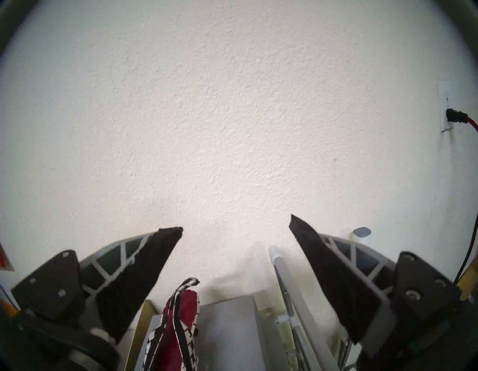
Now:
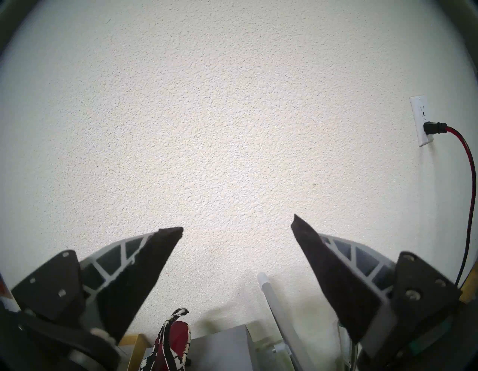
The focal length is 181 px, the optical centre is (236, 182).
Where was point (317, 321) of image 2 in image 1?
[320, 295]
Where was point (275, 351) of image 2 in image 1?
[278, 322]
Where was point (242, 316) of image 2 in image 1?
[250, 285]
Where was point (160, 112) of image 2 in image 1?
[173, 70]
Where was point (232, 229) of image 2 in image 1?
[245, 201]
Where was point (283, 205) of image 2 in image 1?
[300, 178]
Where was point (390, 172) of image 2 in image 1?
[411, 154]
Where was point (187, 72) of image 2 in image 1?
[204, 26]
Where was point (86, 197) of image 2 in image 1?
[93, 162]
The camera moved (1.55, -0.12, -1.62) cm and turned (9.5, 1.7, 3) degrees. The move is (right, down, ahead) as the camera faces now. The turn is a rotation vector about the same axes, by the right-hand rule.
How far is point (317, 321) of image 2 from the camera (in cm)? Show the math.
In image 1: (320, 295)
Lens distortion: too large to triangulate
Estimated depth: about 34.6 cm
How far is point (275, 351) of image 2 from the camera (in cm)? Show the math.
In image 1: (278, 322)
Lens distortion: too large to triangulate
Estimated depth: about 28.4 cm
